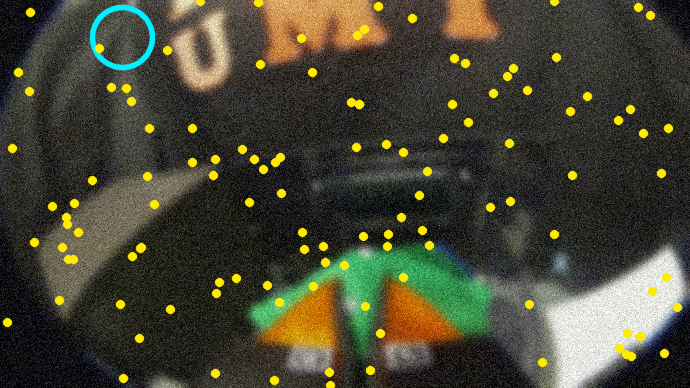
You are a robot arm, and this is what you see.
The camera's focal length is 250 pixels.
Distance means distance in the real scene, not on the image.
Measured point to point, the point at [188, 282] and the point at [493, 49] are 0.91 meters apart.
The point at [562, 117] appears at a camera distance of 0.54 meters.
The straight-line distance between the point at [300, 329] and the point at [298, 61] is 0.80 meters.
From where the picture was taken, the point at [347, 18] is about 0.55 meters away.
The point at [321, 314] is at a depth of 0.10 meters.
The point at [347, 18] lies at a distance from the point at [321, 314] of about 0.78 meters.
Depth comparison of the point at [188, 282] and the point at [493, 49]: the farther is the point at [493, 49].
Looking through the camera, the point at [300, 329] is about 0.09 meters away.
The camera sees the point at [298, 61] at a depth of 0.67 meters.
